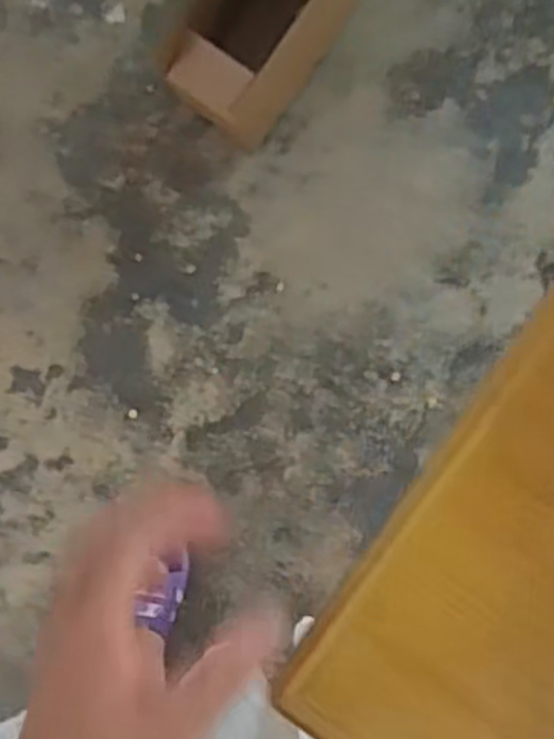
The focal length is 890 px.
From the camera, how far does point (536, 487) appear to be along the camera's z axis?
0.337m

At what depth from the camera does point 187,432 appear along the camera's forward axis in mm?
1052

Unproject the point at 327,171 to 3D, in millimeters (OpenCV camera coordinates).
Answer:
(57, -221, 1048)

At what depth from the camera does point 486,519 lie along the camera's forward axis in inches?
13.38

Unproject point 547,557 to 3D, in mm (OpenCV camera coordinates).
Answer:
(102, 72, 334)

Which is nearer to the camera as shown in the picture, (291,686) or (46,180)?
(291,686)

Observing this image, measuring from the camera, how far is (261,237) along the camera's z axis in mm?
1052

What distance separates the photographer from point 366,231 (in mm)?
1044

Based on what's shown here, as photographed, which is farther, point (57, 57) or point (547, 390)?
point (57, 57)

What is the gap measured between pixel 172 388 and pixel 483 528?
2.439 ft

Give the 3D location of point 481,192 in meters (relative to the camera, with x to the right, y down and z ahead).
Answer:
(0.226, -0.192, 1.025)

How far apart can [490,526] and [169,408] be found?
744 millimetres

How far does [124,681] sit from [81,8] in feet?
3.154

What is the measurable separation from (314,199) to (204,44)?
0.664 feet

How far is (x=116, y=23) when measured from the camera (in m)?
1.086

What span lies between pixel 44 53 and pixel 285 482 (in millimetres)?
572

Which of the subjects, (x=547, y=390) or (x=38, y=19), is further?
(x=38, y=19)

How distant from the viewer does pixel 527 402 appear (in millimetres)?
340

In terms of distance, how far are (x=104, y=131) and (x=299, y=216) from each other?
0.820 ft

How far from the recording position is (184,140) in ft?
3.487

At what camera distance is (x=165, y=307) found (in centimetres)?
106.1
